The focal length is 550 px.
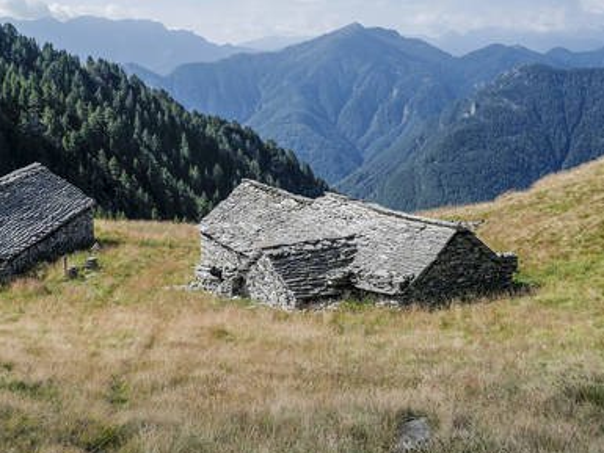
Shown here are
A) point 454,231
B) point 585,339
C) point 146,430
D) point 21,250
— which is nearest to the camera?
point 146,430

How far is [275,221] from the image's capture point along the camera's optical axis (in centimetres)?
2751

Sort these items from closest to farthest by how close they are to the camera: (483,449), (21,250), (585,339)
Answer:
(483,449) → (585,339) → (21,250)

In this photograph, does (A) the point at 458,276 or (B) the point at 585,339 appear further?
(A) the point at 458,276

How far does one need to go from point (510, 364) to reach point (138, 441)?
8.22 meters

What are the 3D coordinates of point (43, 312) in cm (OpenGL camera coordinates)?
(-1018, -340, -2146)

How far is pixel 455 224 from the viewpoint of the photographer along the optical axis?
2097cm

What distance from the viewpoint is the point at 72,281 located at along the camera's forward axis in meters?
27.0

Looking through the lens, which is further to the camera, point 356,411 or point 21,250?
point 21,250

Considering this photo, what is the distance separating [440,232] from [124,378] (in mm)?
13408

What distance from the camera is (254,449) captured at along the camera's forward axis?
6373mm

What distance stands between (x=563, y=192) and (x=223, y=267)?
20950 millimetres

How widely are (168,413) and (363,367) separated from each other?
508cm

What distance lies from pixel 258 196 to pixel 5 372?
19.7 metres

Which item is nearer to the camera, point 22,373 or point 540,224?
point 22,373

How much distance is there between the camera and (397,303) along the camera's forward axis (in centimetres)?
1980

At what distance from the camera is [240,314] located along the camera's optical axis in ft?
65.9

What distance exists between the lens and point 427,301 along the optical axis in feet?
65.9

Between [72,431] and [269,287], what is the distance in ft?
48.5

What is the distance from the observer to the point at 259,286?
22845mm

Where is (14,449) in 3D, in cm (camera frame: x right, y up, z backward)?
(-334, -259, -633)

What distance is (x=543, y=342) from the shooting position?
14.3 m

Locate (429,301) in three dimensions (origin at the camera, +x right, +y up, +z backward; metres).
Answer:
(4.56, -2.72, -20.11)
